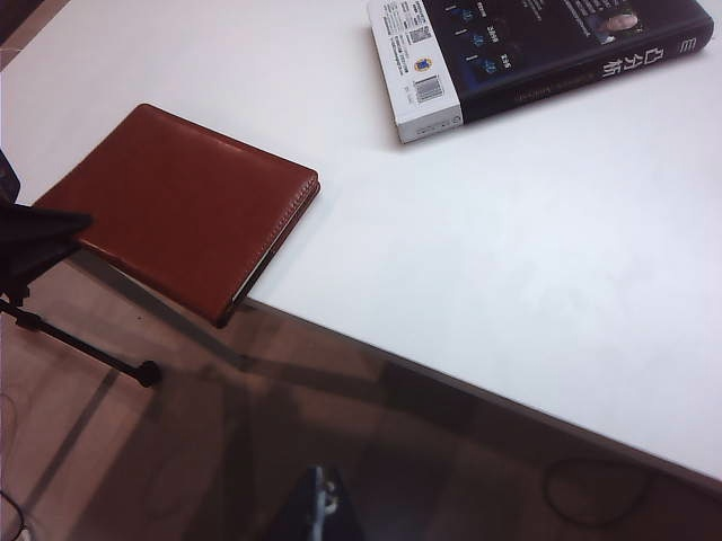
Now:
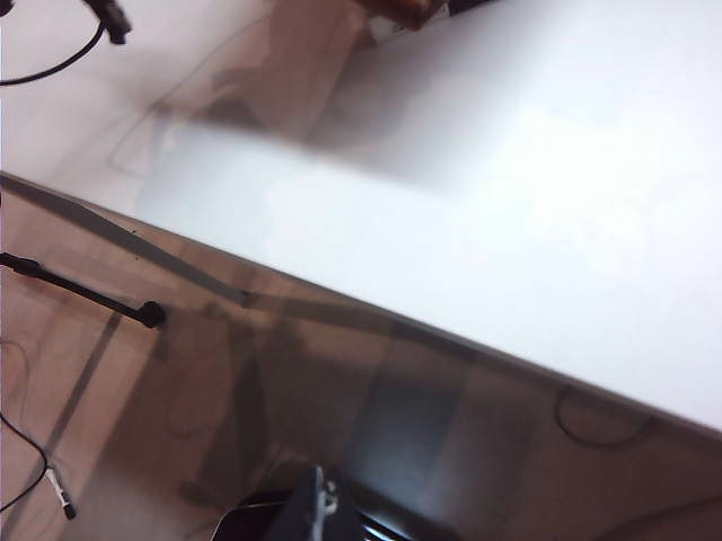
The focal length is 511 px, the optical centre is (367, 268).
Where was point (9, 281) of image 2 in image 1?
[8, 333]
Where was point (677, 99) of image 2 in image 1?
[642, 198]
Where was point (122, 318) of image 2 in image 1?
[118, 376]
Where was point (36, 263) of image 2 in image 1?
[39, 317]
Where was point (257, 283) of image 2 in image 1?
[256, 348]
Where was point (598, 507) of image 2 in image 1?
out of view
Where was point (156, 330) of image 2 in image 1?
[151, 390]
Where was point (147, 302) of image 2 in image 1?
[145, 361]
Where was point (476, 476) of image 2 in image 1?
out of view
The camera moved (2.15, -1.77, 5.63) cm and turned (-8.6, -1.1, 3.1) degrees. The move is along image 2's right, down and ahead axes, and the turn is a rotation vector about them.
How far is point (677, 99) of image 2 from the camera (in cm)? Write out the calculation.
In image 1: (642, 198)
Lens distortion: small
With the camera's turn undone = (642, 198) rotated by (8.6, 1.1, -3.1) degrees = (658, 100)
Disparity in x = 658 - 677 = -19 px
Pixels from centre = 658 - 367 = 291 px
Depth = (focal length * move right - pixels from centre * move ahead) / disparity = (511 * 2.15 - 291 * 5.63) / (-19) = (1098.65 - 1638.33) / (-19) = -539.68 / (-19) = 28.4 cm
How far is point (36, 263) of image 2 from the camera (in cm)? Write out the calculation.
In image 1: (39, 317)
Lens distortion: small
With the camera's turn undone = (39, 317) rotated by (8.6, 1.1, -3.1) degrees = (55, 257)
Disparity in x = 55 - 36 = 19 px
Pixels from centre = 55 - 367 = -312 px
Depth = (focal length * move right - pixels from centre * move ahead) / disparity = (511 * 2.15 - (-312) * 5.63) / 19 = (1098.65 - (-1756.56)) / 19 = 2855.21 / 19 = 150.3 cm
